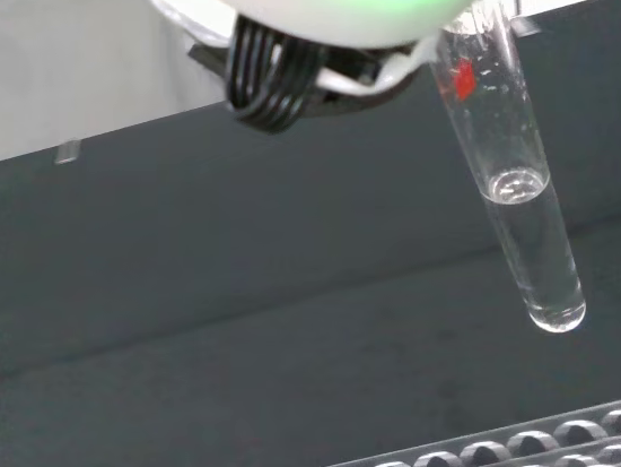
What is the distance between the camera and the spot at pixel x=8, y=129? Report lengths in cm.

~148.1 cm.

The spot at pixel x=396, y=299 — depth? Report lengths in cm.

~52.2 cm.

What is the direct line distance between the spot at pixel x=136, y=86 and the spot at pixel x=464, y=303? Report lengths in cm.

~116.2 cm.

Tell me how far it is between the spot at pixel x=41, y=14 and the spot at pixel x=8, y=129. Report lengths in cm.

~25.4 cm.

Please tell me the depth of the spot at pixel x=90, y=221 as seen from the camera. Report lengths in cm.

~67.4 cm.

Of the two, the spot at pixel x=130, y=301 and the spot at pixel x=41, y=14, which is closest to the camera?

The spot at pixel x=130, y=301.

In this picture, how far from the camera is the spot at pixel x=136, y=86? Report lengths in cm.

~149.4 cm.

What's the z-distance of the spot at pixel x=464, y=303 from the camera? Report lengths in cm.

~50.6 cm.

